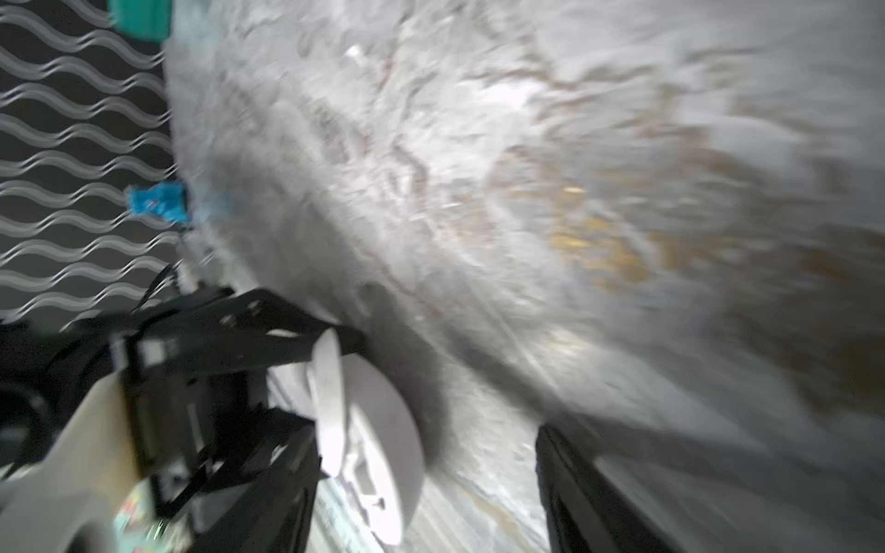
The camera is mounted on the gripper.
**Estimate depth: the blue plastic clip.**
Estimated at 46.4 cm.

